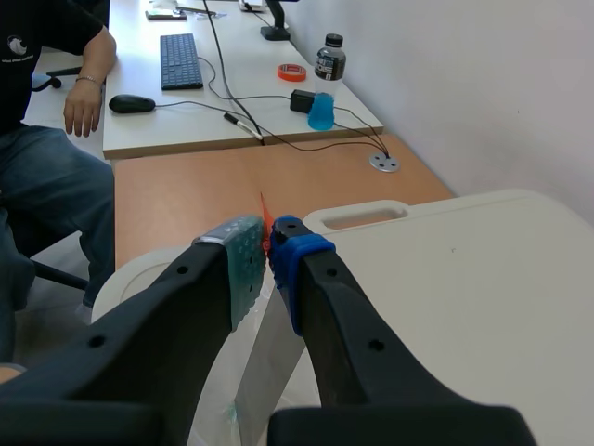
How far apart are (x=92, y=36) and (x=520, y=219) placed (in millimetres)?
1135

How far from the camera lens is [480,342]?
30.6 centimetres

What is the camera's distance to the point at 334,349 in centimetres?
7.2

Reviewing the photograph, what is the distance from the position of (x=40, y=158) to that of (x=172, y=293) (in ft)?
3.329

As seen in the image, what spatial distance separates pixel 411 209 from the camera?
0.415 meters

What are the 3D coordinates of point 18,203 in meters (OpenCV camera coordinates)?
(-0.692, -0.043, 0.871)

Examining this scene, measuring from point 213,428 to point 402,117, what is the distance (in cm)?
88.0

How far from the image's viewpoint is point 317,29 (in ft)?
4.249

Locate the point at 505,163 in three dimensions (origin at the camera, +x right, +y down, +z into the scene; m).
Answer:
(0.386, -0.110, 0.687)

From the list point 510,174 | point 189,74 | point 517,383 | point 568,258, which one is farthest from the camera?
point 189,74

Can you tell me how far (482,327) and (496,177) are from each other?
490 millimetres

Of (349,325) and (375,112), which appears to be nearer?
(349,325)

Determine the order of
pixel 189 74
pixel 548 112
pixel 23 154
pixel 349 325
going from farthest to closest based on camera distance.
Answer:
pixel 189 74 > pixel 23 154 > pixel 548 112 > pixel 349 325

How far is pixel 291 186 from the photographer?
2.538 ft

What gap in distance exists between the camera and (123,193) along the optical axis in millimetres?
702

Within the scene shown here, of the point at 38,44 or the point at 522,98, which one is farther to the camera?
the point at 38,44

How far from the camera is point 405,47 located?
889 millimetres

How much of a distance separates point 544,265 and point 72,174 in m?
0.988

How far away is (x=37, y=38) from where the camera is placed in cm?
86.1

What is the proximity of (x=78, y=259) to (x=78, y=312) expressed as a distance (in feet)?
0.801

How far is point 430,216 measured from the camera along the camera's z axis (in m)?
0.409

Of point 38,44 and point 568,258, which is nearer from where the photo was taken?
point 568,258

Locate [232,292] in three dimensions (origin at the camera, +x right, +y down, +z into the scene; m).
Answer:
(-0.021, 0.021, 0.106)
